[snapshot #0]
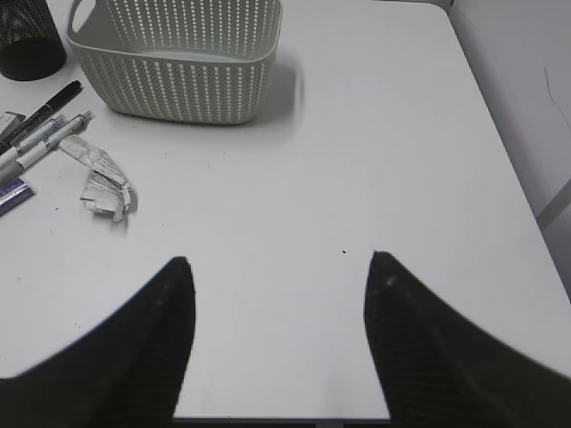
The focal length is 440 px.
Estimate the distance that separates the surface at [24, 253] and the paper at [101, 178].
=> 90 mm
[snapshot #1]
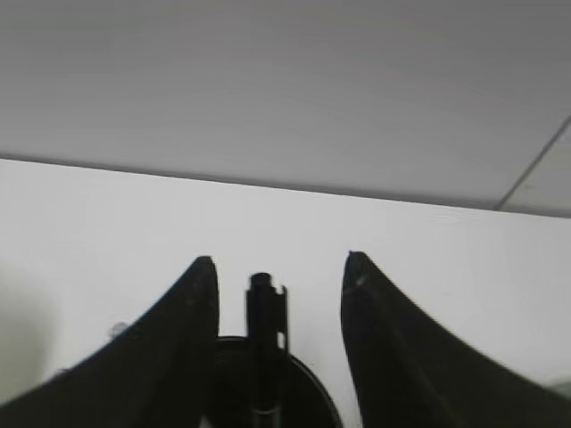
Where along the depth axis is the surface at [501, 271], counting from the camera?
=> 298 mm
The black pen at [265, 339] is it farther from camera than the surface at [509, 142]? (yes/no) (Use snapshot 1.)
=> no
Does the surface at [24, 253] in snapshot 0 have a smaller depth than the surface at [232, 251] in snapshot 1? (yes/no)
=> no
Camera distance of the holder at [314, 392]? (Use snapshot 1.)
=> 150 mm
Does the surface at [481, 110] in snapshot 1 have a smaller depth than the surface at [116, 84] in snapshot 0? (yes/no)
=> yes
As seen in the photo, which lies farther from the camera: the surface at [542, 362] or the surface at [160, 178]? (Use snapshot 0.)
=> the surface at [160, 178]
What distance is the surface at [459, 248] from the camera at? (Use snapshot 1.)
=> 306 mm
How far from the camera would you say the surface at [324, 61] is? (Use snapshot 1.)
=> 257 mm
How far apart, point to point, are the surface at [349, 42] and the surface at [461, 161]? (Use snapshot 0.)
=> 239 mm
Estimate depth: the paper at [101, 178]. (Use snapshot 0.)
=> 416 mm
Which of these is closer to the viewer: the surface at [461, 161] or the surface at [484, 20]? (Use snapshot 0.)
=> the surface at [461, 161]
